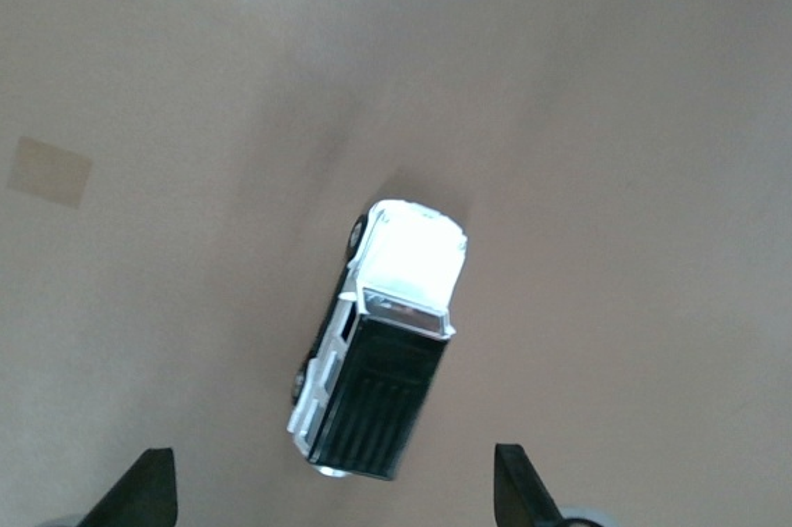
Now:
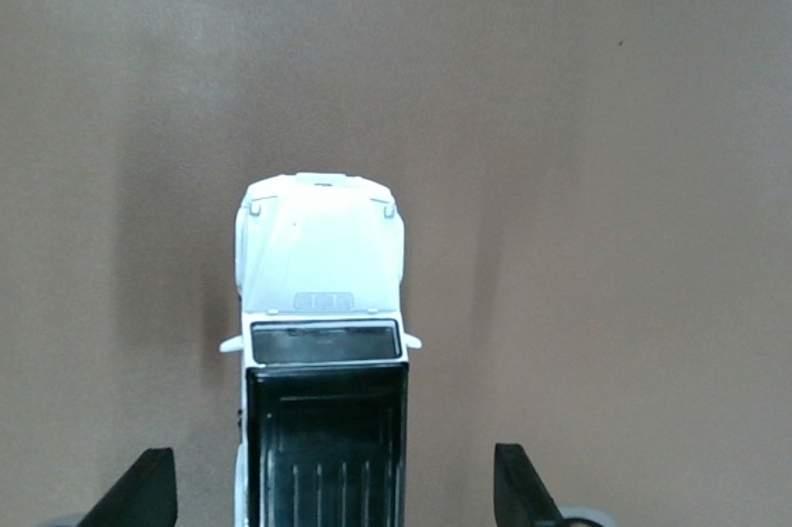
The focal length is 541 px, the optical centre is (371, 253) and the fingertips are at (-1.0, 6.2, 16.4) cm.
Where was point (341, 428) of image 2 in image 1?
[400, 365]
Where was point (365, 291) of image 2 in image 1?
[431, 290]
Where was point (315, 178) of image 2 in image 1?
[423, 210]
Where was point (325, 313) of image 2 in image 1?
[405, 296]
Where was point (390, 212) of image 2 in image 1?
[462, 246]
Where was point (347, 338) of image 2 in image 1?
[415, 314]
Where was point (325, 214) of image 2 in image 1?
[423, 236]
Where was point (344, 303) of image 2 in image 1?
[417, 293]
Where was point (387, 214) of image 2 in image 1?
[460, 247]
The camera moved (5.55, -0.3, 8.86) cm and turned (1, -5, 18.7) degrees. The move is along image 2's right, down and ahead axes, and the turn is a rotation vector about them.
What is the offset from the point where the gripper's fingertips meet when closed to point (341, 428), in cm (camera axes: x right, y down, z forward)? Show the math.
In image 1: (400, 365)
Lens distortion: small
With the camera's turn undone = (400, 365) rotated by (-1, 5, -18.7) degrees = (484, 353)
Parallax in x = 484 - 341 = 143 px
Pixels from centre = 484 - 371 = 113 px
Depth = (focal length * move right - pixels from centre * move ahead) / parallax = (541 * 5.55 - 113 * 8.86) / 143 = (3002.55 - 1001.18) / 143 = 2001.37 / 143 = 14.0 cm
Right of the camera = (x - centre x) * depth / focal length = (341 - 371) * 14.0 / 541 = -0.8 cm
Down from the camera = (y - centre y) * depth / focal length = (428 - 253) * 14.0 / 541 = 4.5 cm
Offset = (right, down, depth) - fingertips = (-0.8, 4.5, 14.0) - (-1.0, 6.2, 16.4) = (0.2, -1.7, -2.4) cm
Between the fingers? no
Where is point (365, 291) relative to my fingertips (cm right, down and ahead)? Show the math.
In image 1: (431, 290)
Lens distortion: small
With the camera's turn undone = (431, 290) rotated by (-1, 5, -18.7) degrees = (489, 271)
Parallax in x = 489 - 365 = 124 px
Pixels from centre = 489 - 371 = 118 px
Depth = (focal length * move right - pixels from centre * move ahead) / parallax = (541 * 5.55 - 118 * 8.86) / 124 = (3002.55 - 1045.48) / 124 = 1957.07 / 124 = 15.8 cm
Right of the camera = (x - centre x) * depth / focal length = (365 - 371) * 15.8 / 541 = -0.2 cm
Down from the camera = (y - centre y) * depth / focal length = (291 - 253) * 15.8 / 541 = 1.1 cm
Offset = (right, down, depth) - fingertips = (-0.2, 1.1, 15.8) - (-1.0, 6.2, 16.4) = (0.8, -5.1, -0.6) cm
Between the fingers? no
